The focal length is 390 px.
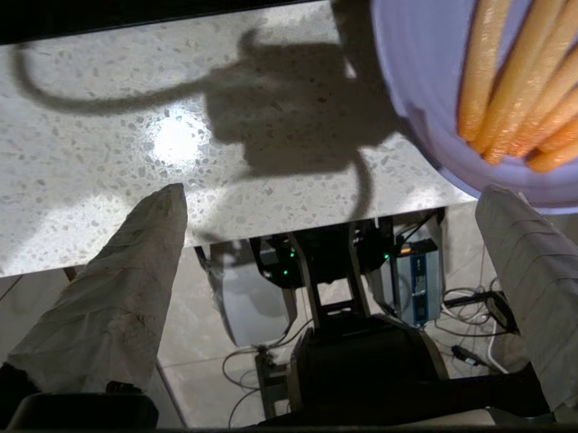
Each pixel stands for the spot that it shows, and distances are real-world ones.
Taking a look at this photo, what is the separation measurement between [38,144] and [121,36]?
2.37 inches

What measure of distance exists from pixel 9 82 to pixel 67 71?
24 millimetres

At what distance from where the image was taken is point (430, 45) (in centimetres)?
15.6

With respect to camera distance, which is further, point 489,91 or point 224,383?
point 224,383

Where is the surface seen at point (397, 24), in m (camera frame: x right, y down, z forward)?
(0.040, -0.070, 0.143)

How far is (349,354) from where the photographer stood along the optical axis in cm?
46.5

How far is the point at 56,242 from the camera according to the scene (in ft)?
0.633

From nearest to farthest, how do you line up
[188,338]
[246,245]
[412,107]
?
[412,107] < [246,245] < [188,338]

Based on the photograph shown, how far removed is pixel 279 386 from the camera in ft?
4.492

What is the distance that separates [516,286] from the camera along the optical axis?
10.3 cm

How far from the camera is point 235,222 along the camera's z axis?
19.6cm

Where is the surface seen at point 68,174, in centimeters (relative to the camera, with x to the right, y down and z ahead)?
(-9.9, -1.9, 17.8)

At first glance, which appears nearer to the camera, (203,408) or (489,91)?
(489,91)

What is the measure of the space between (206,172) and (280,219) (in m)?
0.043

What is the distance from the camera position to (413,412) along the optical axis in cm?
35.6

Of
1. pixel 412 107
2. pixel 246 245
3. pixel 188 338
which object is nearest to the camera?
pixel 412 107

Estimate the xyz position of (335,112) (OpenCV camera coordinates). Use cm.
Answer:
(2.1, -4.6, 17.4)

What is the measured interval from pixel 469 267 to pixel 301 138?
118.8cm

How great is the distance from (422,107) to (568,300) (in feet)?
0.335

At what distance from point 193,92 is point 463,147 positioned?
120 mm

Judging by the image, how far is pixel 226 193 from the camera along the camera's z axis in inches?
7.42

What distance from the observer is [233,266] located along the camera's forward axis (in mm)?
908

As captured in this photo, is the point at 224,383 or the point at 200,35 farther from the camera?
the point at 224,383
